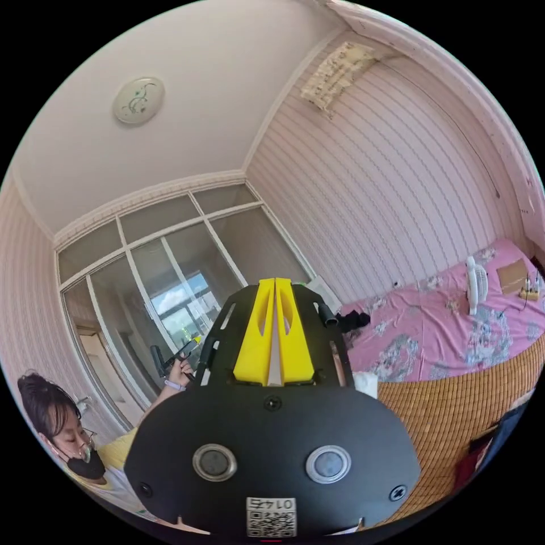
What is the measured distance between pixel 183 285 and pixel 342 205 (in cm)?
179.5

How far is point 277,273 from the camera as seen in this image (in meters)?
2.005

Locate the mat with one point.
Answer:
(454,414)

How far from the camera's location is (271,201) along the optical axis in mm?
2000

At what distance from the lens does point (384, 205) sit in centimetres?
115.2

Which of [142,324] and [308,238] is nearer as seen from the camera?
[142,324]

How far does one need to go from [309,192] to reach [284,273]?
1.013m

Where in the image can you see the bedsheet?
(431,335)

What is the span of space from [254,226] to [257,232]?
0.337 feet

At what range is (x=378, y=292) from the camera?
1495mm

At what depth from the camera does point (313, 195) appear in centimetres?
158.3

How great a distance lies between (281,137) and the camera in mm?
1456

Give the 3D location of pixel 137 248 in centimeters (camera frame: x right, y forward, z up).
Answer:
(-138.8, 131.3, 30.7)

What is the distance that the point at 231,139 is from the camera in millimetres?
1488

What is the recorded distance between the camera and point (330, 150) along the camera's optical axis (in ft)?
3.988

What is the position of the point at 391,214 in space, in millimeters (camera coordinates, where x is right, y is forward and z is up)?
(1101, 1136, 576)

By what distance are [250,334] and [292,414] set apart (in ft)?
0.136

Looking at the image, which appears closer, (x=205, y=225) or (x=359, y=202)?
(x=359, y=202)
